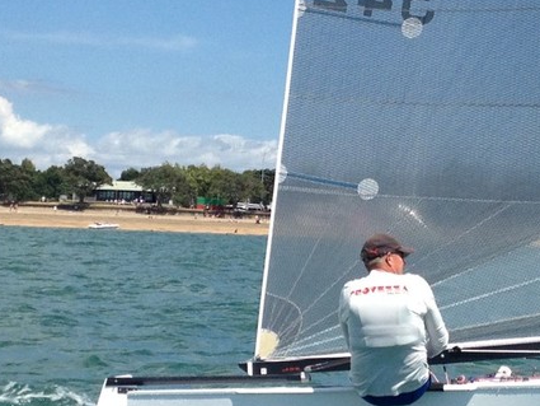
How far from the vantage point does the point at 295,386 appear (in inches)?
299

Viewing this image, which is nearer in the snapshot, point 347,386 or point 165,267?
point 347,386

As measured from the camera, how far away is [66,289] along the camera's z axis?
22.9 meters

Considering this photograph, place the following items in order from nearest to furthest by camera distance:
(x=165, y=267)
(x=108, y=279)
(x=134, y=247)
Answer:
(x=108, y=279) → (x=165, y=267) → (x=134, y=247)

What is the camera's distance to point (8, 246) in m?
44.3

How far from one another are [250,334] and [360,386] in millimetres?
9296

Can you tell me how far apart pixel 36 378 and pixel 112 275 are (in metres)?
17.5

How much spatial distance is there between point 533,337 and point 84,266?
83.3ft

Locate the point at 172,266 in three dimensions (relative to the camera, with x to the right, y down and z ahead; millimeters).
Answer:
(-2890, 1899, 34704)

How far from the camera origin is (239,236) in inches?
3025

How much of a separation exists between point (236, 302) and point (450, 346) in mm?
14076

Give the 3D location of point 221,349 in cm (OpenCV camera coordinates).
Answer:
(-58, 178, 1412)

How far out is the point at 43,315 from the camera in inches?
689

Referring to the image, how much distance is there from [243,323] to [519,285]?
9.97m

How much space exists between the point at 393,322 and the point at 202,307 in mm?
13489

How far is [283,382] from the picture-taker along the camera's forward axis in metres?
8.16

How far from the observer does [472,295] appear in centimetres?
800

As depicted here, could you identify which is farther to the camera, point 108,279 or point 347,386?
point 108,279

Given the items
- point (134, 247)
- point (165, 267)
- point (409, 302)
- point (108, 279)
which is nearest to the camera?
point (409, 302)

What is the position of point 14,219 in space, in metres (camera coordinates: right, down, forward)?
(-17.60, 1.18, 81.85)

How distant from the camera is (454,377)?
8.02 m

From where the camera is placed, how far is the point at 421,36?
7.84 m
